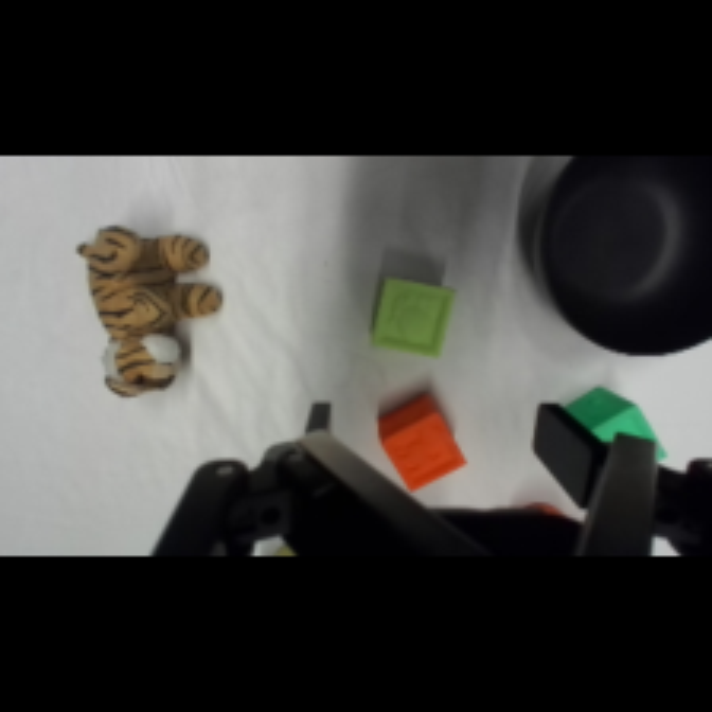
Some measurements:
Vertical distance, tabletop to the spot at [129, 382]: 0.06 m
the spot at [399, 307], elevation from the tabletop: 0.05 m
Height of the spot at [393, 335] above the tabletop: 0.05 m
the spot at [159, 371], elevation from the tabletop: 0.05 m
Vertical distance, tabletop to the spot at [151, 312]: 0.07 m
